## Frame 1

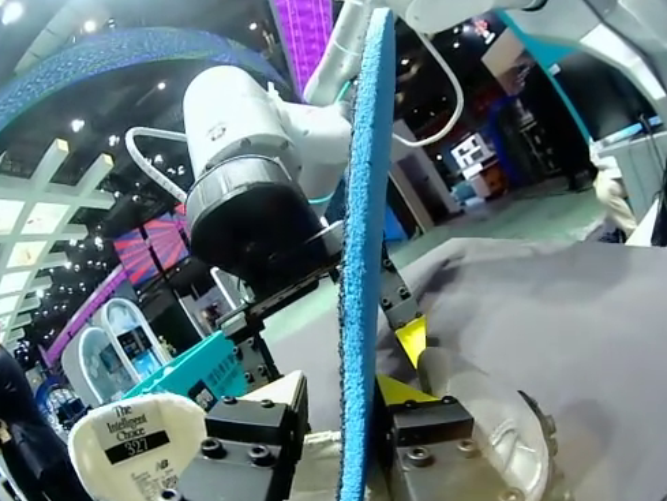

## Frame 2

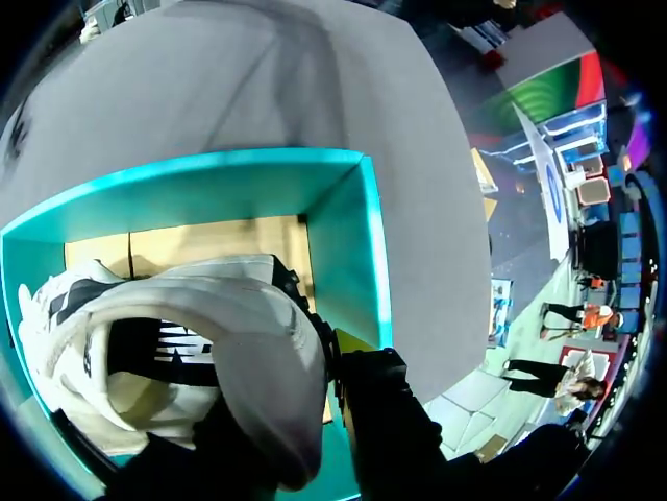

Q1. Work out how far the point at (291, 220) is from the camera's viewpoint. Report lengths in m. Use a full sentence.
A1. The point at (291, 220) has a depth from the camera of 0.24 metres.

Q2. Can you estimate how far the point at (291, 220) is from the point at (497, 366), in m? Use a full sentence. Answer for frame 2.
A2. A string stretched from the point at (497, 366) to the point at (291, 220) would measure 1.72 metres.

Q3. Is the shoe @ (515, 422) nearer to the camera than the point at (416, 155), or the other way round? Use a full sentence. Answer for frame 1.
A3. In the comparison between the point at (416, 155) and the shoe @ (515, 422), the closer to the camera is the shoe @ (515, 422).

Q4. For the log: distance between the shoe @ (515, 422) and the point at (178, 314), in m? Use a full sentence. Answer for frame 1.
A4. Going straight from the shoe @ (515, 422) to the point at (178, 314) covers 6.44 metres.

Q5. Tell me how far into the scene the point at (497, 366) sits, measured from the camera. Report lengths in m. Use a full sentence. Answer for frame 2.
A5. The camera sees the point at (497, 366) at a depth of 1.04 metres.

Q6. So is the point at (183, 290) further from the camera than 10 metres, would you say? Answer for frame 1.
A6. No

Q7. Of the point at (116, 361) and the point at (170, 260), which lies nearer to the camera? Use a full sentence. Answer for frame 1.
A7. Between the point at (116, 361) and the point at (170, 260), the one that comes first in depth is the point at (116, 361).

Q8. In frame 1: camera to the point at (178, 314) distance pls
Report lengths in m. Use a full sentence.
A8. The camera is separated from the point at (178, 314) by 5.41 metres.

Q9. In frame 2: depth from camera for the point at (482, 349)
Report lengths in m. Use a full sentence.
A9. The point at (482, 349) appears at a camera distance of 0.36 metres.

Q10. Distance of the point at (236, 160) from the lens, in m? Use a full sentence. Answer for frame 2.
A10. Measured from the camera, the point at (236, 160) is 0.10 metres away.

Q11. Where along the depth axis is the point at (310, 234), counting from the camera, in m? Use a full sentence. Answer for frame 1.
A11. Along the camera's viewing axis, the point at (310, 234) is 0.18 metres out.

